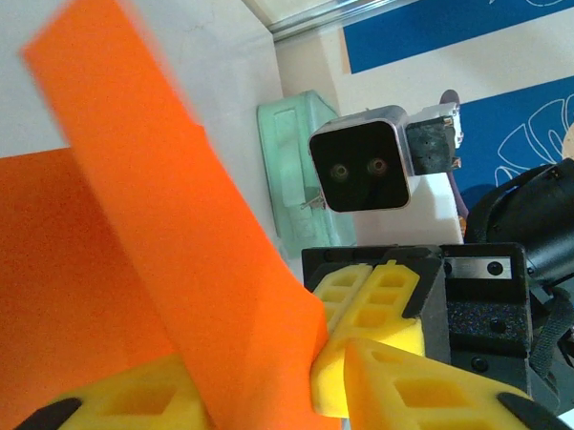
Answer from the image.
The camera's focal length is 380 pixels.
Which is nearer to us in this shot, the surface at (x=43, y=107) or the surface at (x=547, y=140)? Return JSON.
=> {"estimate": "surface at (x=43, y=107)"}
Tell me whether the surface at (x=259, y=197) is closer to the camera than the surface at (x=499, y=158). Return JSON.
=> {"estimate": true}
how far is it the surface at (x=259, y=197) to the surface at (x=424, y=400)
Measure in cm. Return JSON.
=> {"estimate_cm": 47.1}
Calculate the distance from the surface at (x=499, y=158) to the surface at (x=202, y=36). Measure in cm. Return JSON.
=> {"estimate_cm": 54.2}
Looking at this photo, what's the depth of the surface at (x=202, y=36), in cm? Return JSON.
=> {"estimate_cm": 45.8}
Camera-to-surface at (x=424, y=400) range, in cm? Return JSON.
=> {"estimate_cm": 7.2}
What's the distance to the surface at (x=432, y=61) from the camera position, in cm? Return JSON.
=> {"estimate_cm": 70.2}
